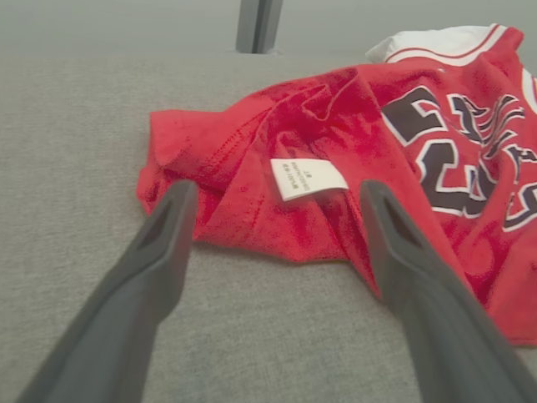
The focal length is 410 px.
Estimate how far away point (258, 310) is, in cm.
16.2
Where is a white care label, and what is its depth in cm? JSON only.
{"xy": [305, 177], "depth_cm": 18.6}
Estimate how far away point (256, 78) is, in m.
0.328
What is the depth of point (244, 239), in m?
0.173
